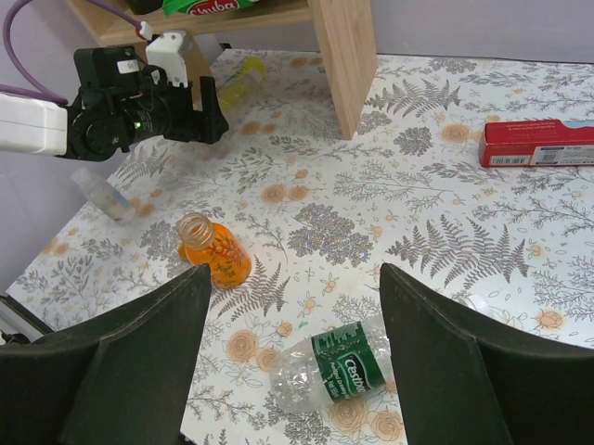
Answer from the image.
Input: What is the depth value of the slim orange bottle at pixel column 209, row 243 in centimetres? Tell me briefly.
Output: About 43.2 centimetres.
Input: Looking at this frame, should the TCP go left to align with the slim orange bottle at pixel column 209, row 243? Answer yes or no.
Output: Yes
